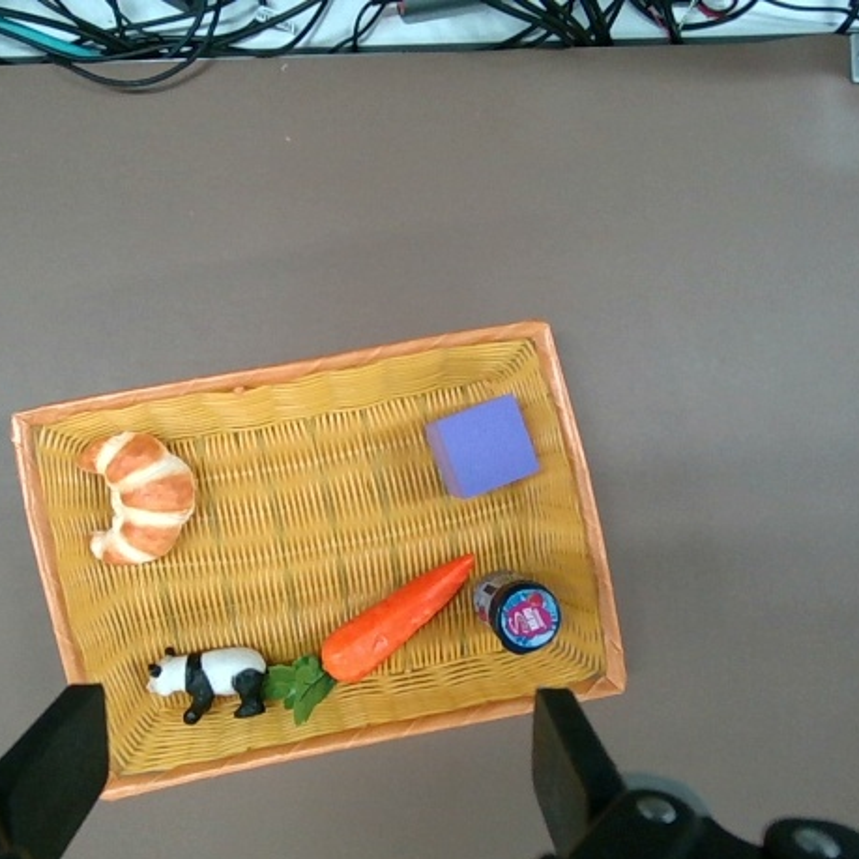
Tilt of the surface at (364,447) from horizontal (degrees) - 0 degrees
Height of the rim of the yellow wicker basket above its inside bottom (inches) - 2.4 in
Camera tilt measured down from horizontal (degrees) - 81 degrees
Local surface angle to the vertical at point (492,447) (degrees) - 89 degrees
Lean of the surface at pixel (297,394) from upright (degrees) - 26 degrees
